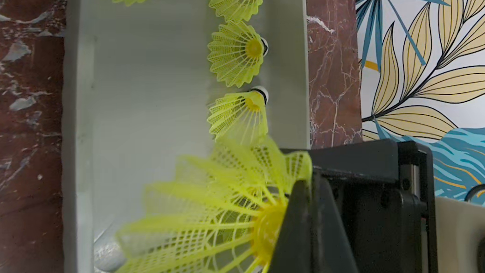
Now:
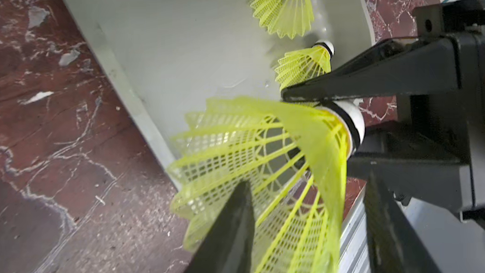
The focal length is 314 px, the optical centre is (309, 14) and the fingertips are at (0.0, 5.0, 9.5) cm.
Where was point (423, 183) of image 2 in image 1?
out of view
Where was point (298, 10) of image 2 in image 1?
[250, 127]
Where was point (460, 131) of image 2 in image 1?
out of view
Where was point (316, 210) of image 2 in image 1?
out of view
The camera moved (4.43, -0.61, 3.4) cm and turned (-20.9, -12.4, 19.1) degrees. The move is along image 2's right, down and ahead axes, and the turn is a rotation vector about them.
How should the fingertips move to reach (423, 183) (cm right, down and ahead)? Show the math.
In image 1: out of view, so can't triangulate
Depth by eye ≈ 13.5 cm
Right of the camera ≈ 4.9 cm
Down from the camera ≈ 6.8 cm
Offset = (right, down, depth) − fingertips = (4.9, 6.8, 13.5) − (0.0, 5.0, 9.5) = (4.9, 1.8, 4.0) cm
Is that point where the fingertips would close? no
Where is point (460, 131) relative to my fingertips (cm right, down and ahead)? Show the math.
In image 1: out of view, so can't triangulate
Depth by eye ≈ 13.9 cm
Right of the camera ≈ 6.7 cm
Down from the camera ≈ 4.9 cm
Offset = (right, down, depth) − fingertips = (6.7, 4.9, 13.9) − (0.0, 5.0, 9.5) = (6.7, -0.1, 4.4) cm
Is that point where the fingertips would close? no
